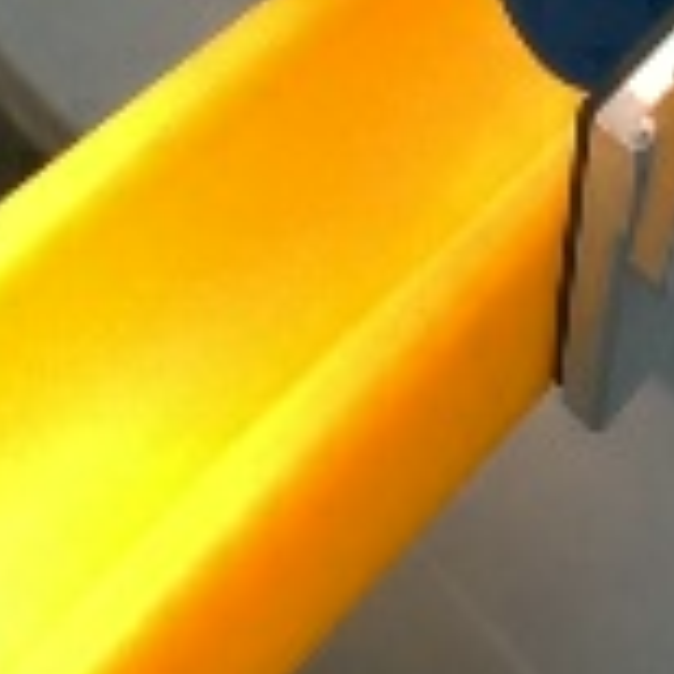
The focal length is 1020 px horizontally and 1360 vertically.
[INFO] the spot at <480, 363> depth: 134 millimetres
[INFO] camera depth of the spot at <376, 408>: 122 millimetres
[INFO] the spot at <422, 265> z-depth: 130 millimetres
[INFO] depth diff the spot at <107, 29> - the spot at <206, 199>: 174 millimetres
[INFO] distance camera to the spot at <147, 304>: 130 millimetres
[INFO] the spot at <310, 526> camera range: 121 millimetres
